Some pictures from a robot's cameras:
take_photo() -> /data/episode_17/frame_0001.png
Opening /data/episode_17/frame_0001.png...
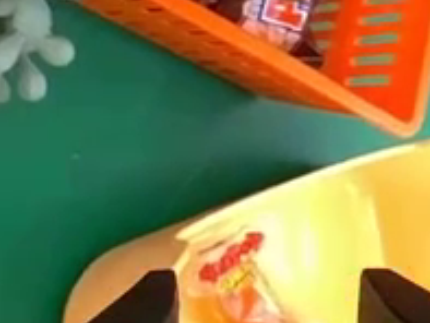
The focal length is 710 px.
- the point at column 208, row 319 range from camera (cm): 22.8
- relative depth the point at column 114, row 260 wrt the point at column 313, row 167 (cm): -7.6
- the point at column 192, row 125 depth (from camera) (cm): 23.6
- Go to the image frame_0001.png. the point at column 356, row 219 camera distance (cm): 27.4
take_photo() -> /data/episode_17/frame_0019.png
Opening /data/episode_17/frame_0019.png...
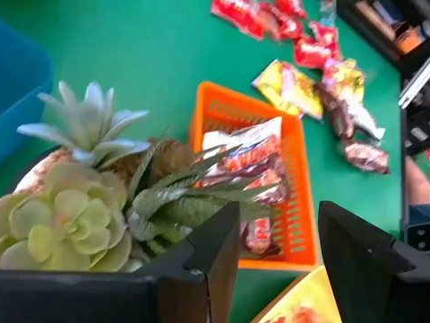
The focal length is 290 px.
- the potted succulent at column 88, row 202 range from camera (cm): 15.7
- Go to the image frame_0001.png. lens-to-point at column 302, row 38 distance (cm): 22.0
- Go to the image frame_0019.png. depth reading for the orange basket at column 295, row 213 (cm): 26.3
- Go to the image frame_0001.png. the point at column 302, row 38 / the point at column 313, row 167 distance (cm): 6.6
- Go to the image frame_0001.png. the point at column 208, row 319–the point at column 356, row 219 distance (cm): 7.8
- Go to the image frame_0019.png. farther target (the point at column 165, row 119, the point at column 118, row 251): point at column 165, row 119
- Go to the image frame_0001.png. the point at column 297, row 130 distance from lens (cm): 26.6
